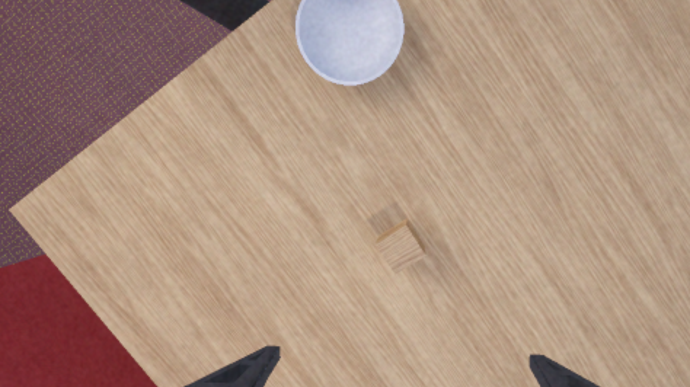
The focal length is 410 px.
Input: Straight-line distance, gripper fingertips to the bowl at <350, 28>, in centimetres?
Output: 31.9 cm
Input: Is the block at <401, 246> less than 9.6 cm from where the fingers end? Answer yes or no.
Output: no
Input: Vertically, in the tool's frame, how far is it from the tool tip's line to the surface at <178, 114>, in centimetres?
Output: up 10.5 cm
Input: Give the depth of the surface at <178, 114> relative to the camera. Answer in centimetres.
Output: 39.3 cm
Input: How far ahead of the fingertips is the surface at <651, 220>, measured along the gripper's pointing direction, in centimetres?
Output: 26.0 cm
Input: Gripper vs the surface at <363, 200> in the camera picture: move up or move down to point straight at it?
Output: up
